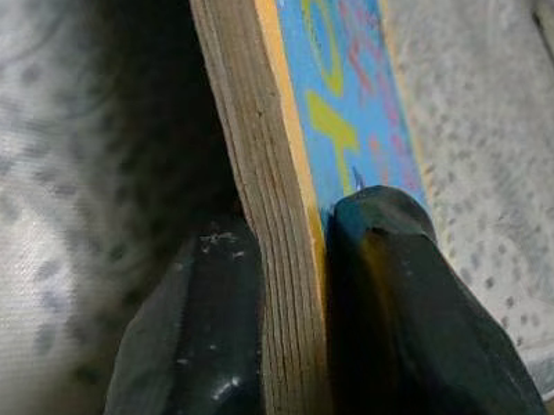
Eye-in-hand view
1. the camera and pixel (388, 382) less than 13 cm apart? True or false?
True.
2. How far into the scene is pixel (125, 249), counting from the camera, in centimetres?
Approx. 10.1 cm.
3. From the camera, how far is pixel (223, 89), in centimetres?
Approx. 8.8 cm.
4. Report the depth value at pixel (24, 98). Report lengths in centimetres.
Approx. 10.0 cm.
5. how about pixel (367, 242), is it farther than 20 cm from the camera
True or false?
False.
